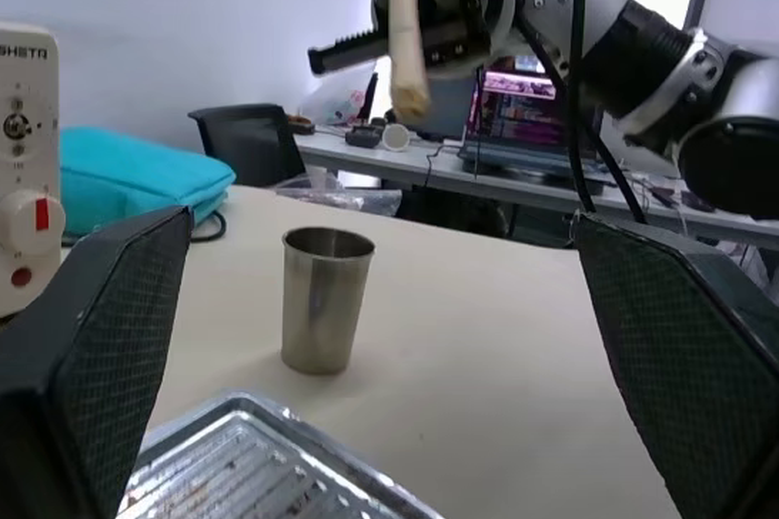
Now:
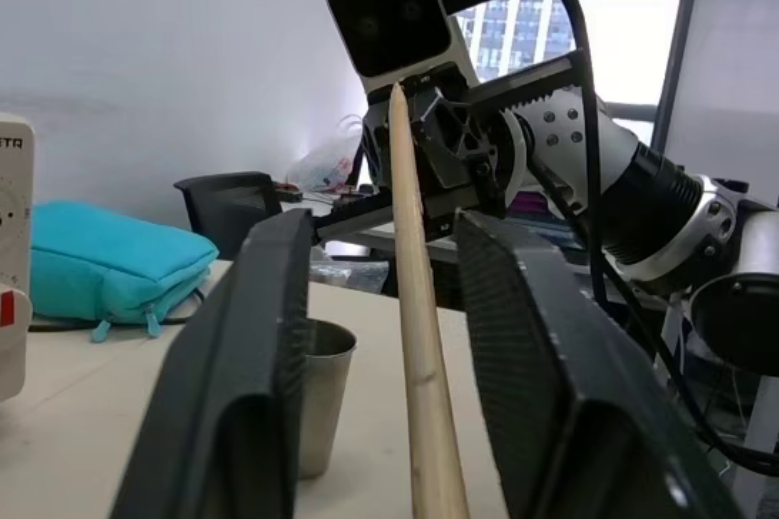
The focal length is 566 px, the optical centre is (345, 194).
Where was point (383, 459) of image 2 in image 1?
[399, 359]
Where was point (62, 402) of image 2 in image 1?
hidden
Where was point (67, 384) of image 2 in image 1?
hidden
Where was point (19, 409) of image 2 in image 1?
hidden
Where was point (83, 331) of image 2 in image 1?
hidden
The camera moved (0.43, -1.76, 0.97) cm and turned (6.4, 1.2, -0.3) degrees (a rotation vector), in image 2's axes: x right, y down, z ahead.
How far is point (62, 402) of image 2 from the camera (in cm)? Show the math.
Match in image 1: hidden, so can't triangulate
Depth ≈ 40.3 cm
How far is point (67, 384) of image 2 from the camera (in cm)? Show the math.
Match in image 1: hidden, so can't triangulate
Depth ≈ 43.0 cm
